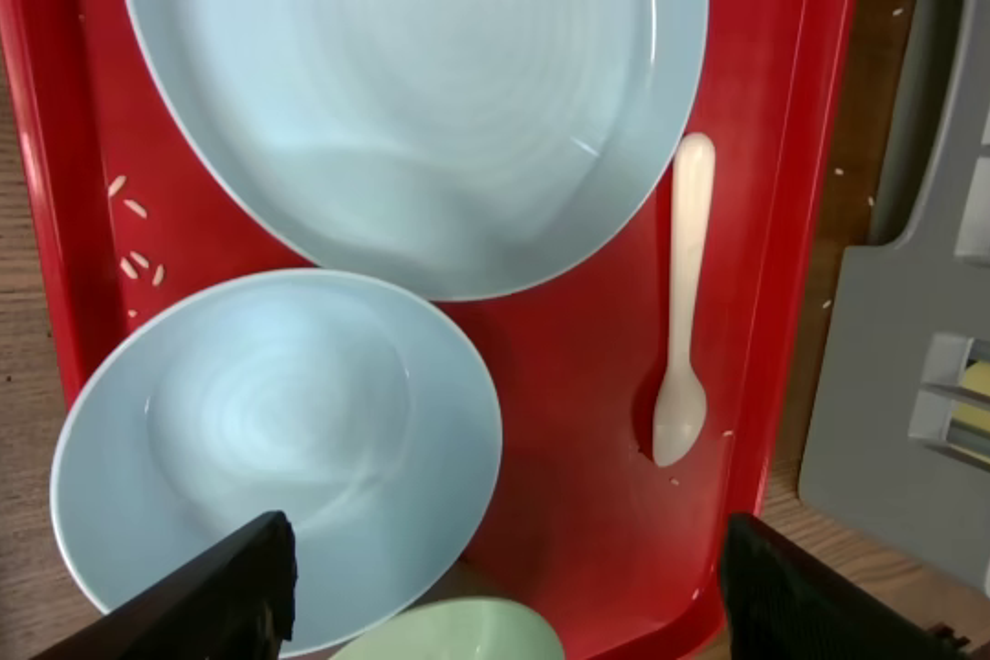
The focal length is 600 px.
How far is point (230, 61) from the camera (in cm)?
16.5
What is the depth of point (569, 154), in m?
0.22
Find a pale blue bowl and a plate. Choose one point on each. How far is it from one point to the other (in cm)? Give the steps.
Pale blue bowl: pixel (275, 450), depth ~ 20.5 cm
Plate: pixel (422, 129), depth ~ 20.0 cm
Offset across the image ~ 12.0 cm
Depth offset = 20.5 - 20.0 = 0.5 cm
Total distance = sqrt(offset across the image**2 + depth offset**2) = sqrt(12.0**2 + 0.5**2) = 12.0 cm
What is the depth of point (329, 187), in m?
0.19
